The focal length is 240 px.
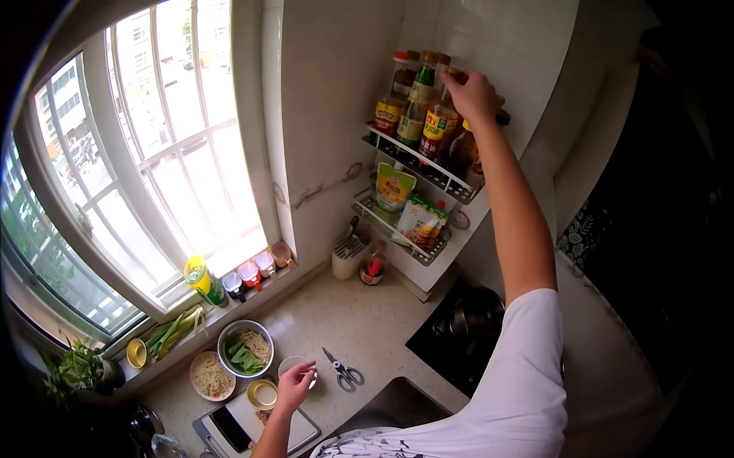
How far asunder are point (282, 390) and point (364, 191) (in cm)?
65.1

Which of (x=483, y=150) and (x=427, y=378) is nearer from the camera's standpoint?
(x=483, y=150)

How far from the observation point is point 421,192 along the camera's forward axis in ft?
2.368

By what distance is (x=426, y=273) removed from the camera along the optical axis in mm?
900

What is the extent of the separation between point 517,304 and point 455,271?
0.853 metres

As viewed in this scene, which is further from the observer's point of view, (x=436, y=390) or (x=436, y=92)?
(x=436, y=390)

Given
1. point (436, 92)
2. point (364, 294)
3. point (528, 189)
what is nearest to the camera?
point (528, 189)

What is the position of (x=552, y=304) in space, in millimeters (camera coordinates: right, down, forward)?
(243, 103, 213)

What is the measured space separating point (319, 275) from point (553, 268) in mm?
885

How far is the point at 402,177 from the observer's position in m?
0.641

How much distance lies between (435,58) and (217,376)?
1.100 metres

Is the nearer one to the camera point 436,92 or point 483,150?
point 483,150

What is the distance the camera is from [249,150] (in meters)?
0.510

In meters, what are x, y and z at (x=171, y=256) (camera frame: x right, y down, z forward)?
(-0.630, 0.108, 0.596)

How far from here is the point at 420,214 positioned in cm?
63.3

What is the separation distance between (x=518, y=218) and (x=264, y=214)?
2.200 feet

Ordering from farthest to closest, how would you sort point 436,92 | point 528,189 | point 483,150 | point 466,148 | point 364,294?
1. point 364,294
2. point 466,148
3. point 436,92
4. point 483,150
5. point 528,189

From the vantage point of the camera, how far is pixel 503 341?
0.764 ft

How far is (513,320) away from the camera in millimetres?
233

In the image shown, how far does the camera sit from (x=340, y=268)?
3.039 feet

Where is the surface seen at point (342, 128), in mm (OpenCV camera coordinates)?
(-46, -248, 581)

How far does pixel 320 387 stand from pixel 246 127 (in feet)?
2.749

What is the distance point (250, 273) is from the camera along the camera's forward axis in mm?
742
